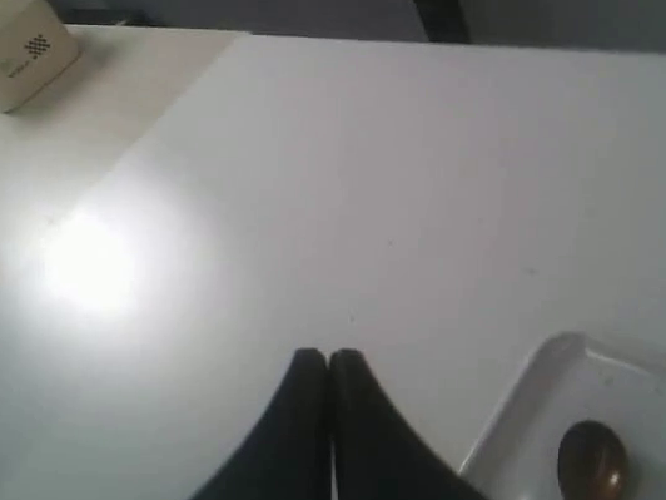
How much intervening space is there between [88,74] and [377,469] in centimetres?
129.5

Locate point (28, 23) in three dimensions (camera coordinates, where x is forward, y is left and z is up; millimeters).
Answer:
(1247, 625, 465)

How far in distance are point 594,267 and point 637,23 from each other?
2.052 ft

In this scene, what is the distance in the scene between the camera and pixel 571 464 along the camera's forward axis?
0.385m

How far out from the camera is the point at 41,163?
1.021 meters

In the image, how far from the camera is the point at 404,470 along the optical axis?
0.074 meters

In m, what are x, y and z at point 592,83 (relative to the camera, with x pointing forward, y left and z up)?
(0.618, -0.257, 0.165)

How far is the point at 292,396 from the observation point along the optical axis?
9.5cm

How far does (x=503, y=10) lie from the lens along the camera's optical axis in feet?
3.522

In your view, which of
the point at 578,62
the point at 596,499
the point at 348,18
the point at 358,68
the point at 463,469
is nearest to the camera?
the point at 596,499

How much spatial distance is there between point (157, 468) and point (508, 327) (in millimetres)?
313

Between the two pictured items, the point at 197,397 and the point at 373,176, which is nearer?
the point at 197,397

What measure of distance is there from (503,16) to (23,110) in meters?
0.940

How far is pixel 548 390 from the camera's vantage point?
0.437 metres

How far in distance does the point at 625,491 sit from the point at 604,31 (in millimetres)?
813

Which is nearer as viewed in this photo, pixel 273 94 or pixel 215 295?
pixel 215 295

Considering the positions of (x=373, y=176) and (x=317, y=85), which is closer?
(x=373, y=176)

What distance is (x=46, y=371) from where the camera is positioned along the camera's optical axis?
0.666 m

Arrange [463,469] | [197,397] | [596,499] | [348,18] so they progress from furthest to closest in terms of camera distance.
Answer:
1. [348,18]
2. [197,397]
3. [463,469]
4. [596,499]

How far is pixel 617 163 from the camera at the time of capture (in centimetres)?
54.2

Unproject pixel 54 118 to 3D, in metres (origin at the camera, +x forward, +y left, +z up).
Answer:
(1.129, 0.515, 0.243)

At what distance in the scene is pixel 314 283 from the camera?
59.3 cm

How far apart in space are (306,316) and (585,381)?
24.2cm
